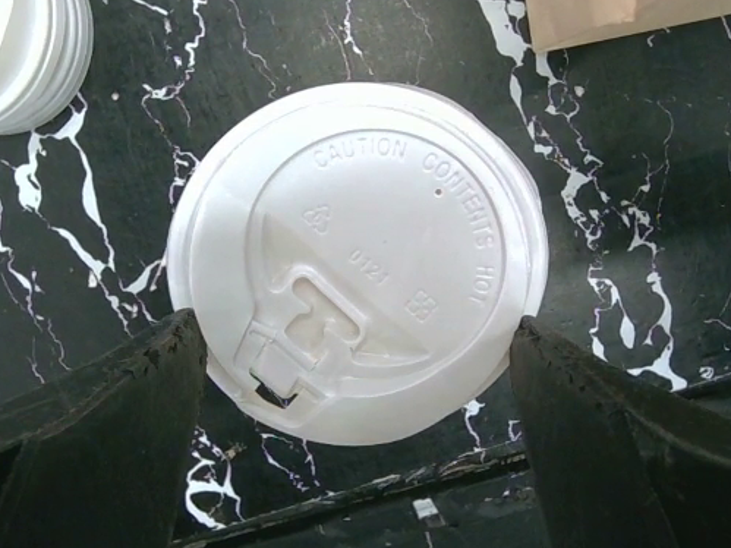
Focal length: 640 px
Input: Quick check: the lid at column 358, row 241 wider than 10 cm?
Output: No
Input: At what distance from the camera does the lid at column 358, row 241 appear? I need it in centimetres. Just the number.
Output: 14.0
